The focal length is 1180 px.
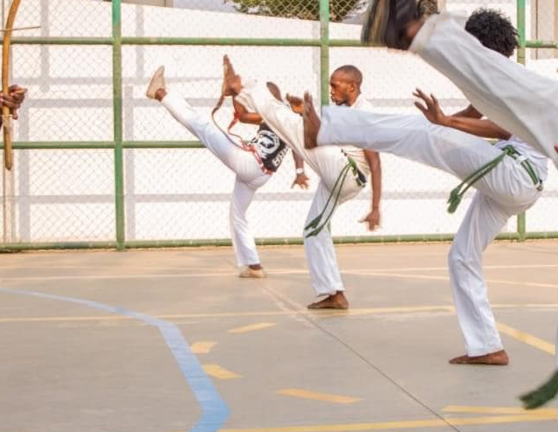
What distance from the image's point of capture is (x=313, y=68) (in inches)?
577

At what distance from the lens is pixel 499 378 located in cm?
641

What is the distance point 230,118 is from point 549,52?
232 inches

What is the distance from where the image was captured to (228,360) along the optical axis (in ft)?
22.9

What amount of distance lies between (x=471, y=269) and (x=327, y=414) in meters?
1.75

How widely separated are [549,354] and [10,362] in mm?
3228

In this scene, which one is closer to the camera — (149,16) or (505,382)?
(505,382)

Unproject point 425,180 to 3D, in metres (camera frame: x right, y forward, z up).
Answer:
(1.87, 15.06, 0.45)

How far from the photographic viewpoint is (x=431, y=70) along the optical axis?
1478cm

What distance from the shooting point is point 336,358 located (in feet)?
22.9

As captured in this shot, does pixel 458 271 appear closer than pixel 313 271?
Yes

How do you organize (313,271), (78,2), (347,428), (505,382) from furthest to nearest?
(78,2) > (313,271) > (505,382) > (347,428)

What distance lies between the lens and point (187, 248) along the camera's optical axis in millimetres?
14262

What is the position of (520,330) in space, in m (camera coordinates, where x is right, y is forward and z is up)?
(1.64, 7.99, -0.78)

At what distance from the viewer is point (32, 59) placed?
562 inches

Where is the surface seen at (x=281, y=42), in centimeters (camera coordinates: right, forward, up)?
(3, 1417, 208)

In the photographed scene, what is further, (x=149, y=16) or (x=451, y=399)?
(x=149, y=16)

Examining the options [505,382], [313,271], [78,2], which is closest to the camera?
[505,382]

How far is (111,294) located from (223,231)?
465cm

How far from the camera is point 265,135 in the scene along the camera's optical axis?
36.0 feet

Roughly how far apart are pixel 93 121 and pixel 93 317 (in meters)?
6.00

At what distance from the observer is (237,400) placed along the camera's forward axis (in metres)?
5.89

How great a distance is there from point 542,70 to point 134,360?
9633mm
